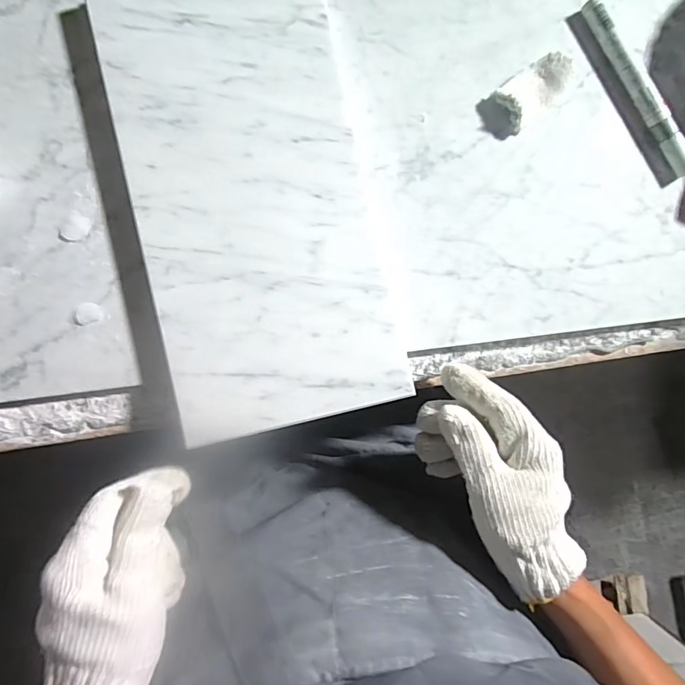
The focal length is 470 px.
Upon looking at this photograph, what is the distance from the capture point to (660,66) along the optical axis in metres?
0.363

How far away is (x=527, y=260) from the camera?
1.139ft

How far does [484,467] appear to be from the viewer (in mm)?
302

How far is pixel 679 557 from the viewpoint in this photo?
4.050ft

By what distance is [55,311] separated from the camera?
31.2 centimetres

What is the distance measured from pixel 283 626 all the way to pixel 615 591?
1.125 metres

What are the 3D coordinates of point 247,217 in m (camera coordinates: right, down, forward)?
(-0.062, -0.081, 0.307)

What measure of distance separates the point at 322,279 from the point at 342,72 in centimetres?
15.1

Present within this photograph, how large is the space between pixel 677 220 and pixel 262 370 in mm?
328

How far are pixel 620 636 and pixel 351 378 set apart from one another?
0.228 m

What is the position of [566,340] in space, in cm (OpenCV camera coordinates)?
(16.9, -0.1, 35.8)

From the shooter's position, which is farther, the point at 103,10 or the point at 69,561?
the point at 103,10

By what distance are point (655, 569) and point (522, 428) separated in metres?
1.264

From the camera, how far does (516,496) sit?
0.293 m

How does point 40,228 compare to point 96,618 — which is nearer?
point 96,618

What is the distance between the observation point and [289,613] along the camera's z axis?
0.933 feet

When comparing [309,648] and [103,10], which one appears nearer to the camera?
[309,648]

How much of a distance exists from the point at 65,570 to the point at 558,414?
3.839 ft

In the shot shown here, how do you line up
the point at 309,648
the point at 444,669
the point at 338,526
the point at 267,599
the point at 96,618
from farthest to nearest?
the point at 338,526
the point at 267,599
the point at 309,648
the point at 96,618
the point at 444,669

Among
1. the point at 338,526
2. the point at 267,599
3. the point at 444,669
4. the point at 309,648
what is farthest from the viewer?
the point at 338,526

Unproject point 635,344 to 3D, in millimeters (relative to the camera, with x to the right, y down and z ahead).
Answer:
(228, 1, 369)

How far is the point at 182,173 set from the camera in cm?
30.5

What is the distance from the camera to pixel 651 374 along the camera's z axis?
1.216 meters
